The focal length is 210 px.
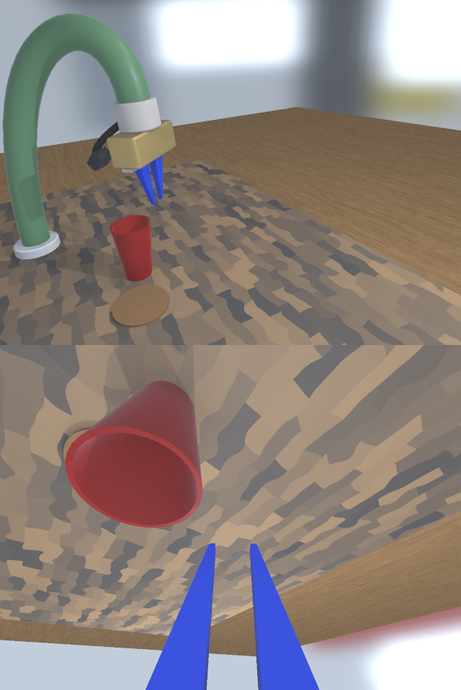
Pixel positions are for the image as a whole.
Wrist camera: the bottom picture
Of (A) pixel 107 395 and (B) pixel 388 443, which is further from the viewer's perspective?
(B) pixel 388 443

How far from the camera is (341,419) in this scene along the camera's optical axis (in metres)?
0.205

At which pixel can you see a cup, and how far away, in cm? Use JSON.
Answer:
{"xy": [141, 463], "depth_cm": 17.2}

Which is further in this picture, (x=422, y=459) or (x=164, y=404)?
(x=422, y=459)

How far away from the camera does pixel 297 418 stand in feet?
0.665

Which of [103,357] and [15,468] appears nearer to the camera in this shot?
[103,357]

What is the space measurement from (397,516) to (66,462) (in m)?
0.409

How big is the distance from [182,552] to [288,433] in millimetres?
260

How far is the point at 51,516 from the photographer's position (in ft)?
0.934

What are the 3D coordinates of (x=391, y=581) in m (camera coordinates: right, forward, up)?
(1.664, 2.147, -0.667)

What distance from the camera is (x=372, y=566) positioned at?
185.3 cm

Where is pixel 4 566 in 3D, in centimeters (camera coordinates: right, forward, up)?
(-40.4, 37.2, -8.7)

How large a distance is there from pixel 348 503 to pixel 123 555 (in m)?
0.375

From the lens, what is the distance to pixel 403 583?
2194 millimetres

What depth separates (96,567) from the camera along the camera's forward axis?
0.392 meters

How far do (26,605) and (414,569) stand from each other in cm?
266.0

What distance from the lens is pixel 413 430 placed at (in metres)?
0.219

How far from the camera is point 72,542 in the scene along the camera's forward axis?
33.0 cm
